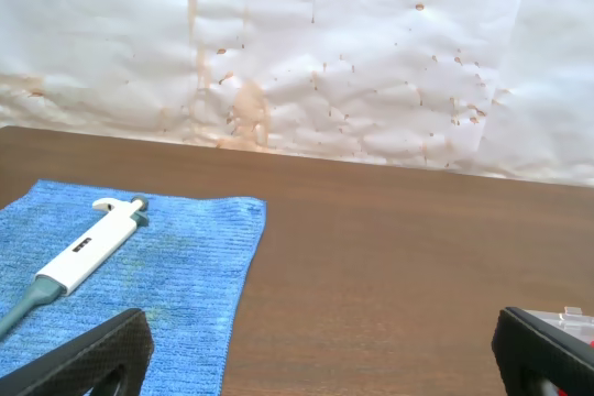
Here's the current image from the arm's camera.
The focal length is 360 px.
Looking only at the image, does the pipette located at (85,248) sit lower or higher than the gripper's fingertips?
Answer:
In the image, the pipette located at (85,248) appears higher than the gripper's fingertips.
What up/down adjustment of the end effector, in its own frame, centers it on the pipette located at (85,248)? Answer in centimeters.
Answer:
You'd move 11.3 cm down.
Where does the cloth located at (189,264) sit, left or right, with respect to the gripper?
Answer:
Going by the photo, left.
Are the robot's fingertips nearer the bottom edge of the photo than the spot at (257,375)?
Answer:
No.
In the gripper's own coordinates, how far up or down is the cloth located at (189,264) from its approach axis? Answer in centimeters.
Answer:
You'd move 14.2 cm down.
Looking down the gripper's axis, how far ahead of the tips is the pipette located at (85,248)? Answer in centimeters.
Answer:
The pipette located at (85,248): 18.8 cm.
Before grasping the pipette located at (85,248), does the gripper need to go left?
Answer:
yes
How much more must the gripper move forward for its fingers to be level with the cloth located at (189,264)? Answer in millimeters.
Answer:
208 mm ahead.
